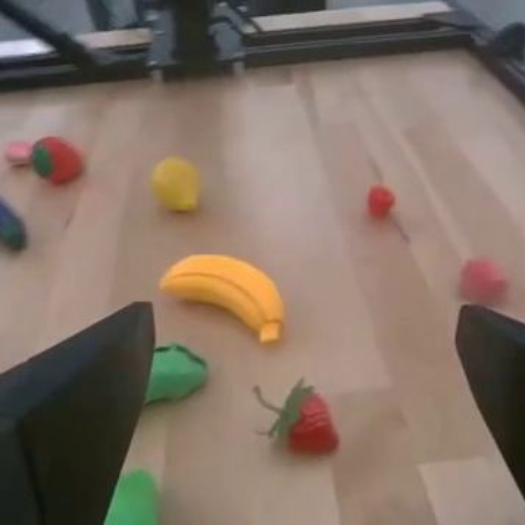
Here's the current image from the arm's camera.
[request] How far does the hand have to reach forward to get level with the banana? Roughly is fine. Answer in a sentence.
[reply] The approach-axis offset between the TCP and the banana is 0.21 m.
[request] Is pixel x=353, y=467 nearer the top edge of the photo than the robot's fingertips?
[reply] No.
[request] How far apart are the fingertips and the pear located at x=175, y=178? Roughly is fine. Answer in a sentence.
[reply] The gap from the gripper tips to the pear located at x=175, y=178 is around 0.32 m.
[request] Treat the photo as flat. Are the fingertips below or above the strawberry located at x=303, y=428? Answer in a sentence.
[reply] The fingertips appear above the strawberry located at x=303, y=428 in the photo.
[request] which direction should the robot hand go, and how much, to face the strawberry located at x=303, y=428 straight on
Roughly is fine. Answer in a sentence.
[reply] Depth aside, aligning with the strawberry located at x=303, y=428 needs a move of 0.01 m right and 0.12 m down.
